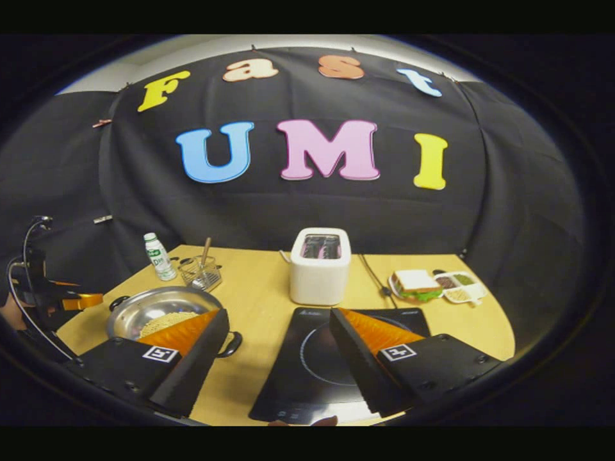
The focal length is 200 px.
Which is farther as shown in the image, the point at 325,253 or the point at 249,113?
the point at 249,113

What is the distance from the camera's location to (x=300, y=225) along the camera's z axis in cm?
77.3

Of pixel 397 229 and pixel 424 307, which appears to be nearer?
pixel 424 307

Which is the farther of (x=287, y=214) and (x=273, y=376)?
(x=287, y=214)

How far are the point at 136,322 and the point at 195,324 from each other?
34.6 centimetres

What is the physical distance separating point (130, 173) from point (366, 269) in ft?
3.511

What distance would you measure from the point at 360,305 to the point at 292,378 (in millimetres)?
258

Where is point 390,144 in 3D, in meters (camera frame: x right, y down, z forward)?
(0.325, -0.369, 0.596)

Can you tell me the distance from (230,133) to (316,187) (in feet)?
1.376

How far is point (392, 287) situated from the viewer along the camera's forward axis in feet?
1.488

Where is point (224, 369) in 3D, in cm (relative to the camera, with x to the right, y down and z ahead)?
(-13.2, 27.0, 22.2)

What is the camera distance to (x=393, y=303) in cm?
39.6

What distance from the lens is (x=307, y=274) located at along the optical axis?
0.365 m

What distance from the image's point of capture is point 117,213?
22.44 inches

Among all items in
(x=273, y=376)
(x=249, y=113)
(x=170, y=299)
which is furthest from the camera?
(x=249, y=113)

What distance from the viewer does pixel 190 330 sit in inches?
3.41

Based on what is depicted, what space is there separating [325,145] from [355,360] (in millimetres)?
694

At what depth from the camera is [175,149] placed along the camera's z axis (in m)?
0.616

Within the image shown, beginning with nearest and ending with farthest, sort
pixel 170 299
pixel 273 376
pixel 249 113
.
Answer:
pixel 273 376 → pixel 170 299 → pixel 249 113

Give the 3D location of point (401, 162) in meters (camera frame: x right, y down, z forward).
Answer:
(0.373, -0.300, 0.623)

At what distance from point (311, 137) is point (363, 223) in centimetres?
41.7

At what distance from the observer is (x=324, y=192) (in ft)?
2.322

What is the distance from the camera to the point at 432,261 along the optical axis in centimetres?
62.0
